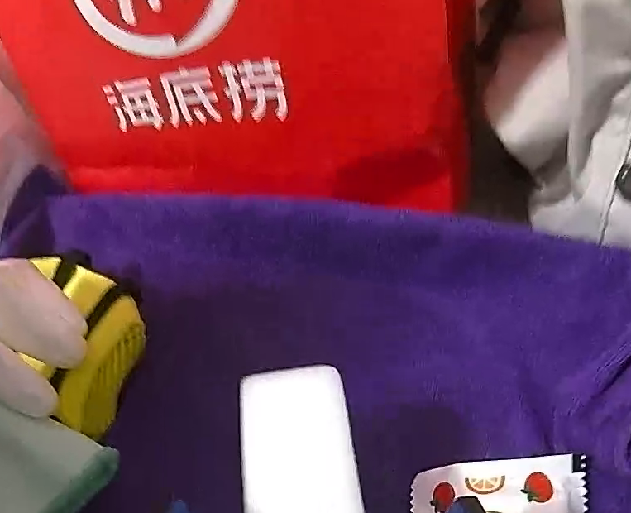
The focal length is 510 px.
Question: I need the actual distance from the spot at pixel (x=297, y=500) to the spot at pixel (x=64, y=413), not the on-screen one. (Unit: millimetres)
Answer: It comes to 119 mm.

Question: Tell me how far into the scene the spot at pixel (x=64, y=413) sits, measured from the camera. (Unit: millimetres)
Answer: Maybe 180 mm.

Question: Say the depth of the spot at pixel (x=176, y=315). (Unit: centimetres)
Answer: Roughly 23.6 cm from the viewpoint.

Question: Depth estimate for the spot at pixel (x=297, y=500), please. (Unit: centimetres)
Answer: Close to 11.3 cm.

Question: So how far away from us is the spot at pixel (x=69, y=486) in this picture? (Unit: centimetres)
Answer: It's 16.2 cm away.

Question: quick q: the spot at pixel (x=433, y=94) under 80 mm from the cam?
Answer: no

